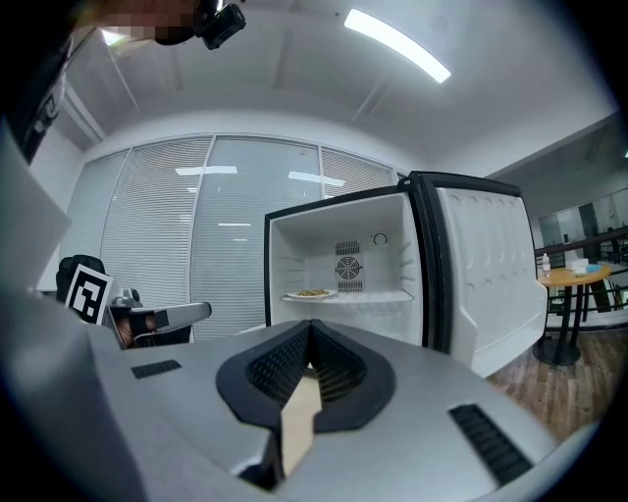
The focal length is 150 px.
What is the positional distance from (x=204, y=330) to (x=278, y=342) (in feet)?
4.117

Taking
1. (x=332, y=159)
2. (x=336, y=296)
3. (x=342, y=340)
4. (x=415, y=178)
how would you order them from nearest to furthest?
(x=342, y=340)
(x=415, y=178)
(x=336, y=296)
(x=332, y=159)

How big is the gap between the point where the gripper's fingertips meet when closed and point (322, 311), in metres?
0.484

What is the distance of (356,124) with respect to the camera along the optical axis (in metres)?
1.764

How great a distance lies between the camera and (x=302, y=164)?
4.495 ft

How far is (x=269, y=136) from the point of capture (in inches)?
50.32

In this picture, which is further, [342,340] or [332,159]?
[332,159]

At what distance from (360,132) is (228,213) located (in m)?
2.009

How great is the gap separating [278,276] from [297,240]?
0.564 feet

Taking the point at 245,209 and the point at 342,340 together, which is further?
the point at 245,209

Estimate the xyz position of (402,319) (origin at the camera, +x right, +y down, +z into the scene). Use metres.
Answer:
(0.279, 0.219, 0.403)

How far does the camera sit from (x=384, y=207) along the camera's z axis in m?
0.342

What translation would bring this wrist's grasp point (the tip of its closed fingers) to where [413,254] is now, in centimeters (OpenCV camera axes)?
(21.8, -4.3, 17.5)

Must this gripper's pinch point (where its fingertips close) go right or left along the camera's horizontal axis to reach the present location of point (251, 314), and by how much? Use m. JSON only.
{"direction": "left", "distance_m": 0.461}

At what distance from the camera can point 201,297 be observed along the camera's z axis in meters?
0.913

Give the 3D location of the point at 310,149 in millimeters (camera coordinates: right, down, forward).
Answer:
(-40, -1093, 1435)

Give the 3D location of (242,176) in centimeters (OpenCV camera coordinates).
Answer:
(-63.3, -64.8, 116.8)

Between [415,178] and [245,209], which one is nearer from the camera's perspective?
[415,178]

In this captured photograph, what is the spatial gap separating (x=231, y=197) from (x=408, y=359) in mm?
1376

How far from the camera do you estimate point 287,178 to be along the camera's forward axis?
1.291 meters

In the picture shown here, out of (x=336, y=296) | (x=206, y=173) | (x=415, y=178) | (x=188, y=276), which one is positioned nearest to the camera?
(x=415, y=178)

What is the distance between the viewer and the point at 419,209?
0.830 ft

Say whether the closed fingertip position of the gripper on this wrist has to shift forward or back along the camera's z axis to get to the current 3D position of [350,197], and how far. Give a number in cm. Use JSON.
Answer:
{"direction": "forward", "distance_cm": 23.8}

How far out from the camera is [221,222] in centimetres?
105.4

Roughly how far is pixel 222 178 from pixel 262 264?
2.748 feet

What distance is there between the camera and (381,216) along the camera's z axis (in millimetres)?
386

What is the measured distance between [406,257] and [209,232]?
1253 mm
